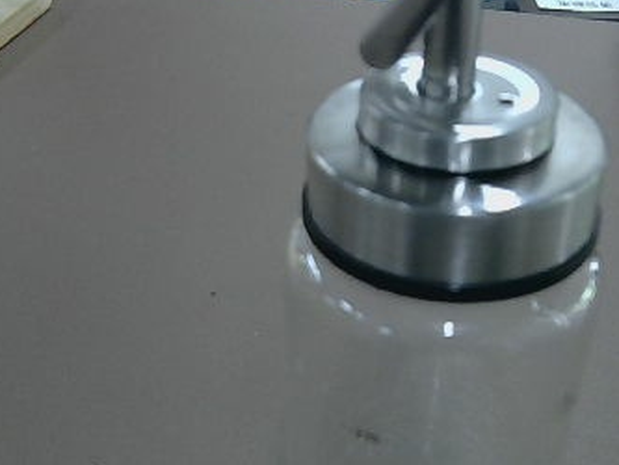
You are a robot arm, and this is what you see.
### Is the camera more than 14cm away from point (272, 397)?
yes

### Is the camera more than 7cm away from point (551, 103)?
yes

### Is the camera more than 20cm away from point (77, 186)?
yes

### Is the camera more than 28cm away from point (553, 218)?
no

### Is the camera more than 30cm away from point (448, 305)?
no

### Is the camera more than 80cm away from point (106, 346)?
no

